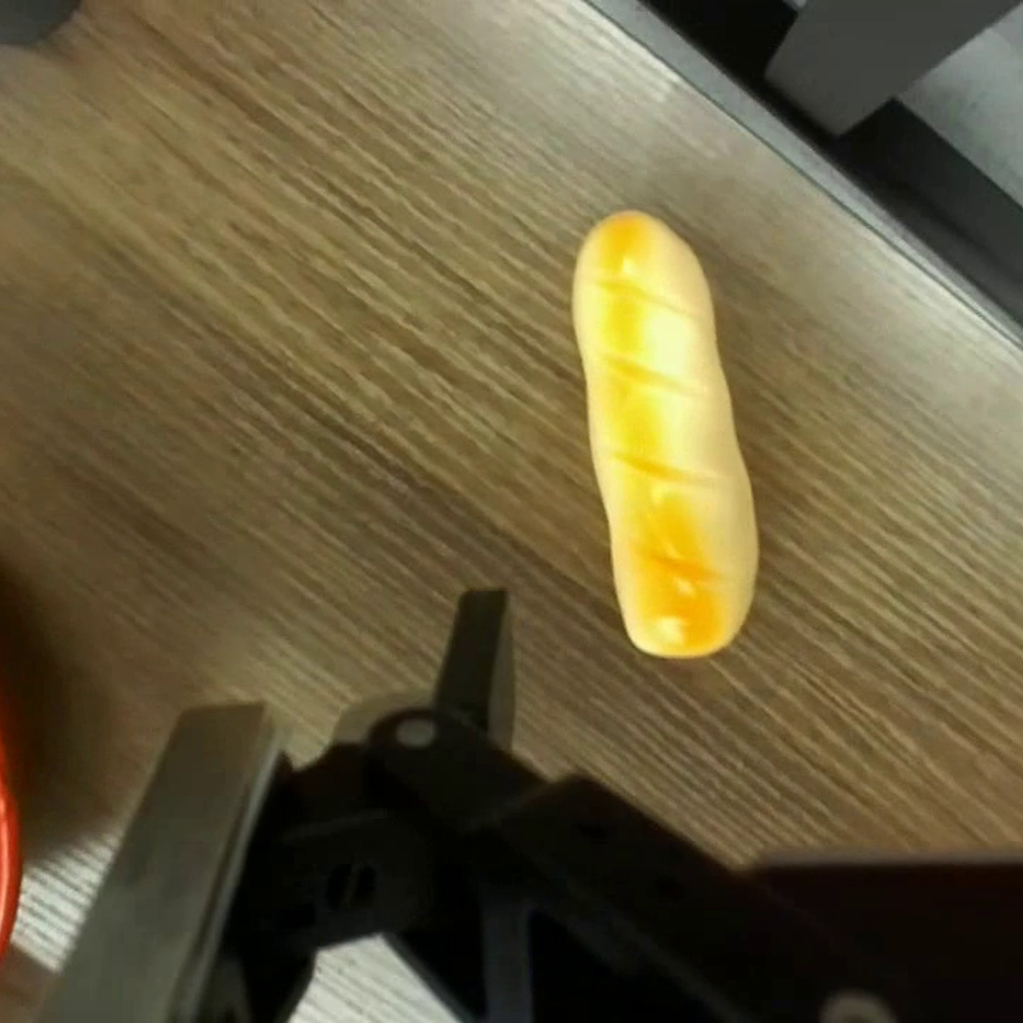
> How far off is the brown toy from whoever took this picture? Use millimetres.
approx. 226 millimetres
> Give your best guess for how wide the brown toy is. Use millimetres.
approx. 32 millimetres
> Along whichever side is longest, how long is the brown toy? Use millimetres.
approx. 99 millimetres
